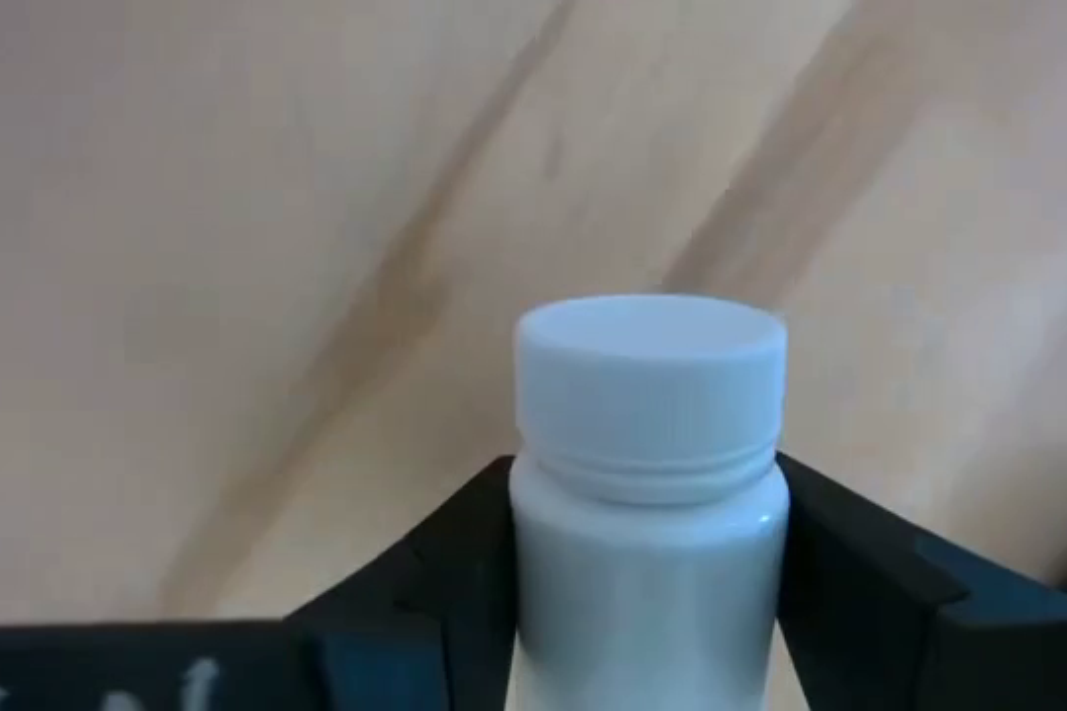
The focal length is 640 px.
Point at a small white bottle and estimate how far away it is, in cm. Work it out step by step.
Location: (649, 486)
Endpoints: (512, 502), (787, 502)
Span in the image = 787 - 512 = 275 px
True span ≈ 3.5 cm
Distance from the camera = focal length × true span / span in the image = 640 × 3.5 / 275 = 8.1 cm
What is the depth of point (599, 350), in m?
0.073
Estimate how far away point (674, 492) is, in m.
0.074
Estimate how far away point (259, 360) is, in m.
0.119
